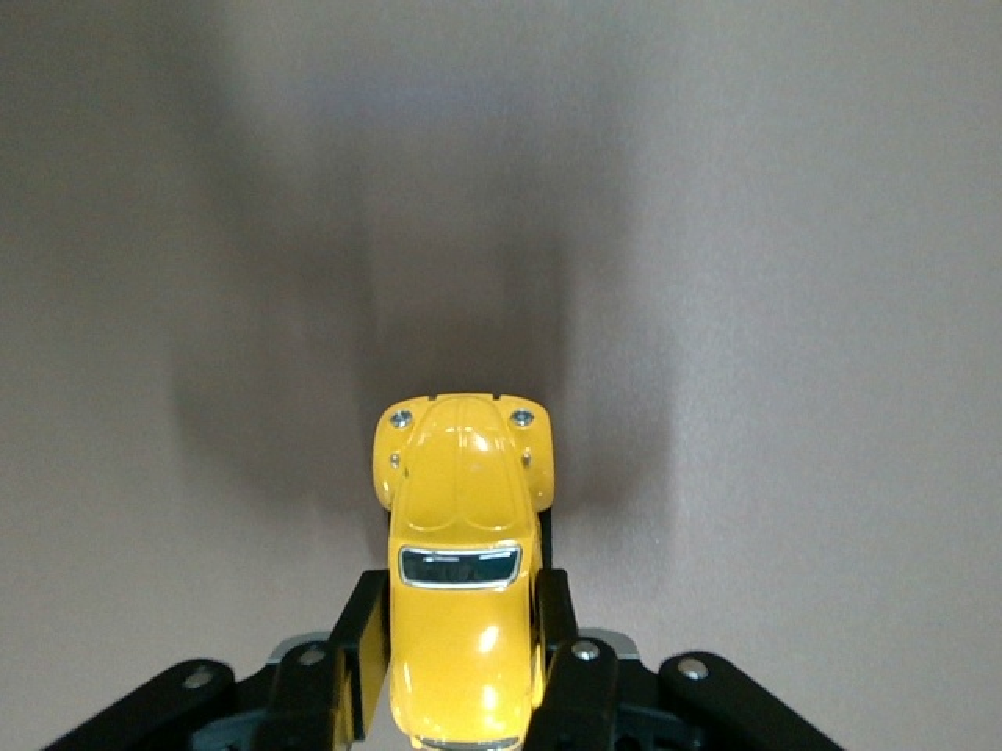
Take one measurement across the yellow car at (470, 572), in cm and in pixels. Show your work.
True span: about 3.2 cm
Edges: (390, 572), (534, 572)
Apparent span = 534 - 390 = 144 px
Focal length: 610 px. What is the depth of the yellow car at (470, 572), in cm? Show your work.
Depth = focal length * true span / apparent span = 610 * 3.2 / 144 = 13.6 cm
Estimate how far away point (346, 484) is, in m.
0.17
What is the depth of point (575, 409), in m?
0.17
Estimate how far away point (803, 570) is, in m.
0.17
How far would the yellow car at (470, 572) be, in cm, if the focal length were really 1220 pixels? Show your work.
Depth = focal length * true span / apparent span = 1220 * 3.2 / 144 = 27.1 cm
